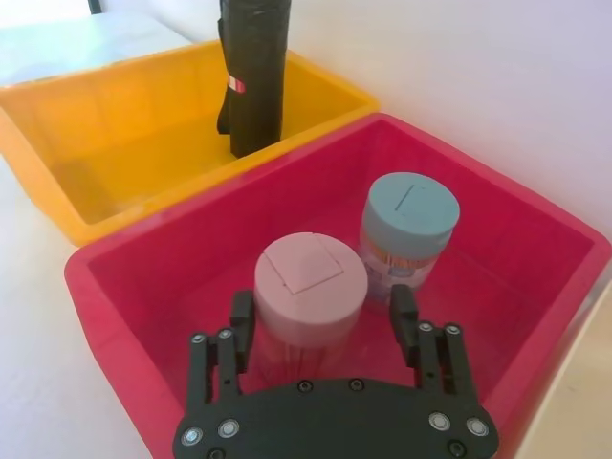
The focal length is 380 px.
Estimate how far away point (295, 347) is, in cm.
16.4
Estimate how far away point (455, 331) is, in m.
0.15
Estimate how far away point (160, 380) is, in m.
0.14
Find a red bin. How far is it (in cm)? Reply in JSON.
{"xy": [535, 240], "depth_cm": 23.3}
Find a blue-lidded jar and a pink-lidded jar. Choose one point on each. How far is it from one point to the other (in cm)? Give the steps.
Blue-lidded jar: pixel (410, 225), depth ≈ 18.5 cm
Pink-lidded jar: pixel (311, 295), depth ≈ 16.0 cm
Difference in the image plane ≈ 5.8 cm
Depth difference = 18.5 - 16.0 = 2.5 cm
Distance = sqrt(difference in the image plane^2 + depth difference^2) = sqrt(5.8^2 + 2.5^2) = 6.3 cm
